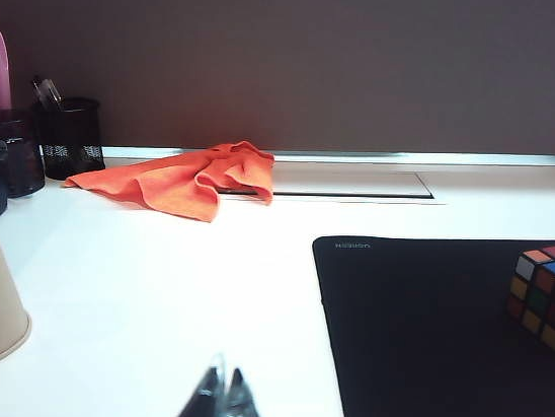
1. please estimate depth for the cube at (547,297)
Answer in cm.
35.1 cm
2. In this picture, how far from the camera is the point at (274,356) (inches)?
13.5 in
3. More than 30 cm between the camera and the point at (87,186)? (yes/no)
Yes
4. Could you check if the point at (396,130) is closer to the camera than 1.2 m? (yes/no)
Yes
